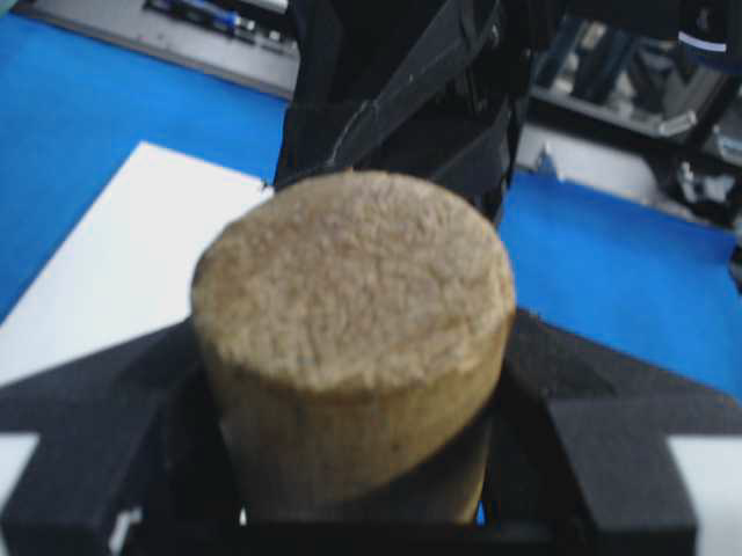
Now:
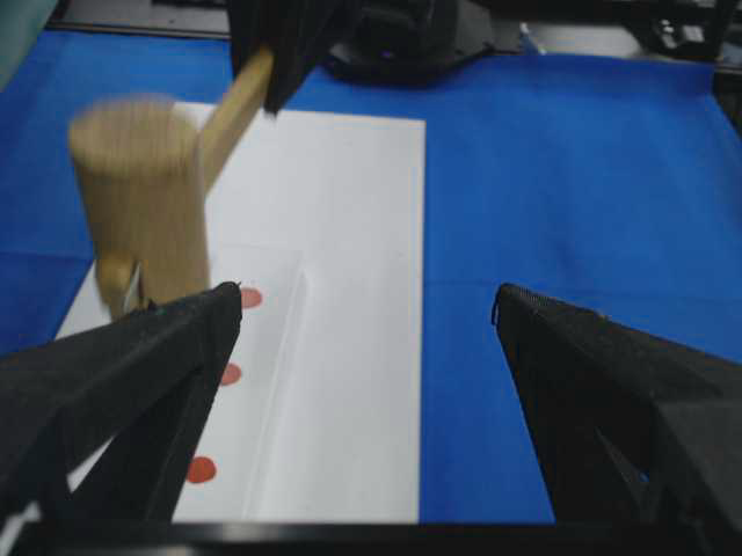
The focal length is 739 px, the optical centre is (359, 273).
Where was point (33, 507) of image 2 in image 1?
on the gripper
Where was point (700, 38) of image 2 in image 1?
[722, 198]
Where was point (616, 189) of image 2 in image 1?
hidden
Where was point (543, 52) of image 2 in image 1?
[561, 177]
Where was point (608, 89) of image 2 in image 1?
[622, 236]
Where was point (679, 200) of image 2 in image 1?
hidden
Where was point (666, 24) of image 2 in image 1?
[687, 170]
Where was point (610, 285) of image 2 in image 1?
hidden
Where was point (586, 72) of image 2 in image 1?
[602, 210]
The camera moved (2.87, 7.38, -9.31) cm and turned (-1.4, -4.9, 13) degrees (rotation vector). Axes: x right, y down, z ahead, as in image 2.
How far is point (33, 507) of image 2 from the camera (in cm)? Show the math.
In image 1: it moves with the camera, so can't triangulate
Estimated depth ~ 8.9 cm
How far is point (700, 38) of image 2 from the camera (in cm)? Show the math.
In image 1: (722, 198)
Lens distortion: small
Corrected for the turn = (722, 198) rotated by (1.4, 4.9, -13) degrees = (775, 85)
Parallax in x = 775 - 700 = 75 px
Pixels from centre = 775 - 359 = 416 px
Depth = (focal length * move right - pixels from centre * move ahead) / parallax = (739 * 2.87 - 416 * (-9.31)) / 75 = (2120.93 - (-3872.96)) / 75 = 5993.89 / 75 = 79.9 cm
